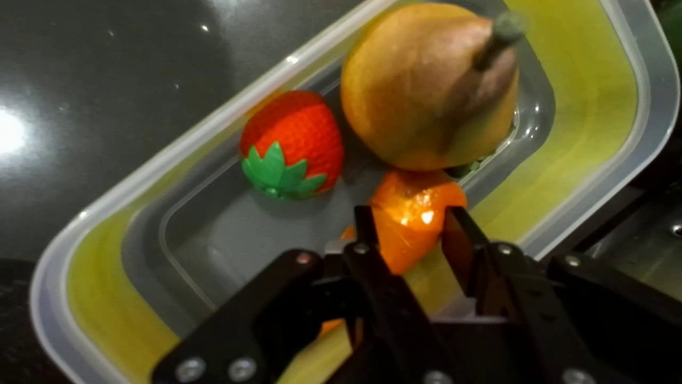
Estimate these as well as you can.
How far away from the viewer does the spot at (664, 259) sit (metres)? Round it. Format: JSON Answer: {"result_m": 0.18}
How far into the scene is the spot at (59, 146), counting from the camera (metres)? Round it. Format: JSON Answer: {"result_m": 0.17}
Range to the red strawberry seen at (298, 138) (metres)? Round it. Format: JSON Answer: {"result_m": 0.15}
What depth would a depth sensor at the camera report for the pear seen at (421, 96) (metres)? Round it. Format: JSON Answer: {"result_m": 0.13}
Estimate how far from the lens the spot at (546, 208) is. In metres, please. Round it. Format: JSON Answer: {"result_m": 0.18}
